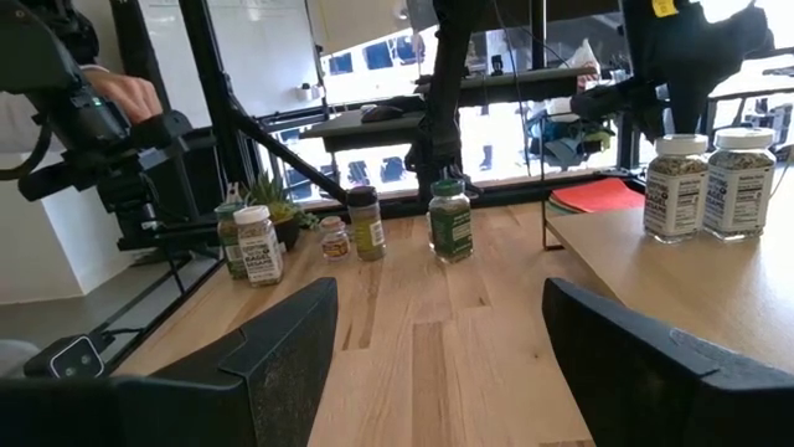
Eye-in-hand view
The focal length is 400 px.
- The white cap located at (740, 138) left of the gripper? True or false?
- false
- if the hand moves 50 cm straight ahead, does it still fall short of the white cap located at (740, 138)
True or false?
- false
